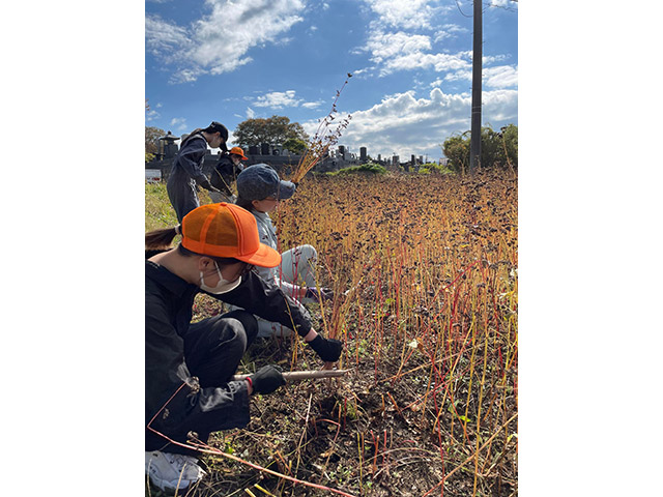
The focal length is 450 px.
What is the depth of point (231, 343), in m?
1.445
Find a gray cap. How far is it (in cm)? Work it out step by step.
Pixel: (262, 183)
Opposite edges: (237, 179), (294, 188)
Span in pixels = √((294 - 237)² + (188 - 179)²) = 58 px
True span ≈ 22.6 cm
Distance = focal length × true span / span in pixels = 450 × 22.6 / 58 = 175.3 cm
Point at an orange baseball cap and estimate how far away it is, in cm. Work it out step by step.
Pixel: (227, 234)
Opposite edges: (183, 218), (280, 256)
Span in pixels = √((280 - 183)² + (256 - 218)²) = 104 px
True span ≈ 27.1 cm
Distance = focal length × true span / span in pixels = 450 × 27.1 / 104 = 117.3 cm
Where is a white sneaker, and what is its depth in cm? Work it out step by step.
Pixel: (172, 470)
Opposite edges: (145, 465), (206, 473)
Span in pixels = √((206 - 145)² + (473 - 465)²) = 62 px
True span ≈ 17.3 cm
Distance = focal length × true span / span in pixels = 450 × 17.3 / 62 = 125.6 cm
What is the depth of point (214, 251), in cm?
118.0
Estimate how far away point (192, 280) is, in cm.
125.2
